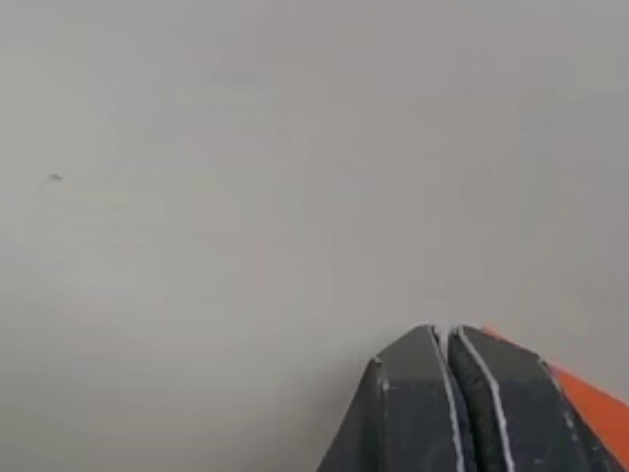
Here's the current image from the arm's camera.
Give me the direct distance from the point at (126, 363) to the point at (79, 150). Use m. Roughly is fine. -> 0.03
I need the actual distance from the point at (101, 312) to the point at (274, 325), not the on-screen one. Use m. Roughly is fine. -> 0.02
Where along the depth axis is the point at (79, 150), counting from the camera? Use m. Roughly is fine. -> 0.12
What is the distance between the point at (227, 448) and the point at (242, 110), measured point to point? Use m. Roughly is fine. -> 0.05
